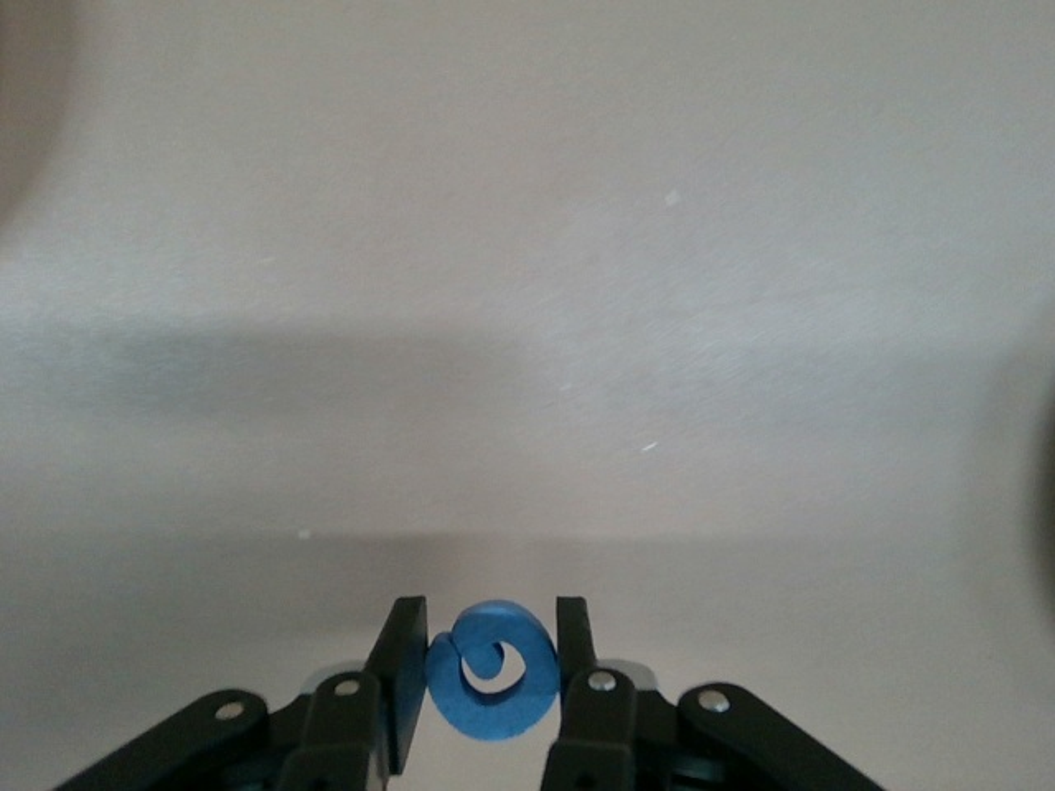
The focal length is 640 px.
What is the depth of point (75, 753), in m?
0.22
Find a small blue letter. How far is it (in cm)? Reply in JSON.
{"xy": [488, 668], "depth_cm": 15.1}
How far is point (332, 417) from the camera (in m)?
0.22
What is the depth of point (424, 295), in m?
0.22
